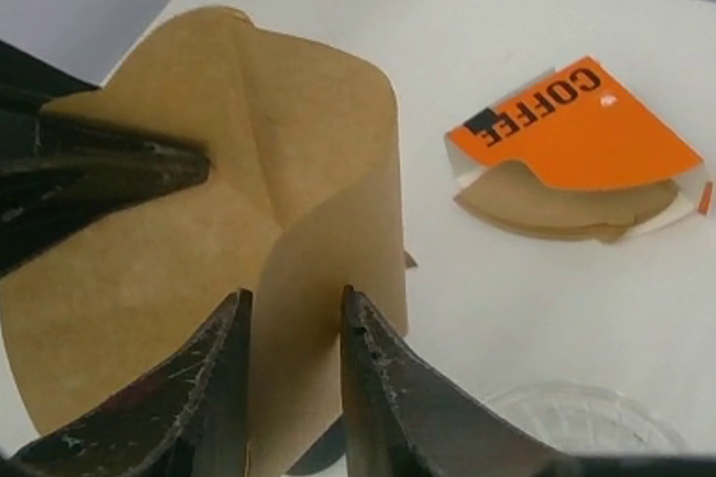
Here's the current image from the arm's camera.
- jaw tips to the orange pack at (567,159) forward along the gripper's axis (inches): 10.7
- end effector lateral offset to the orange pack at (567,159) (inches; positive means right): 7.1
